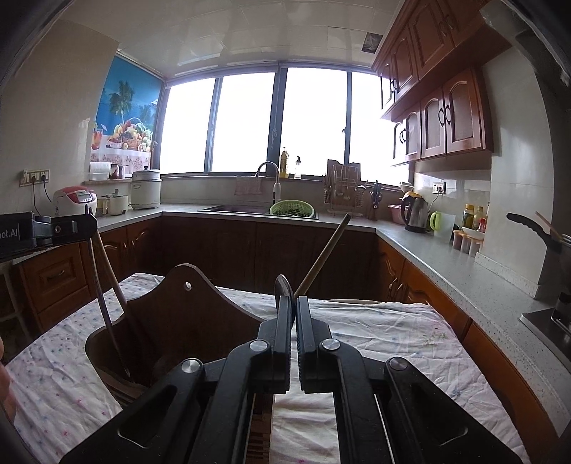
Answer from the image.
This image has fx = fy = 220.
Prompt: Where in the image can you see any holder? Not visible? Then just say 'unknown'.
Response: 186,314

Prompt: Find which of the point at 439,182 and the point at 304,94 lies farther from the camera.
Response: the point at 304,94

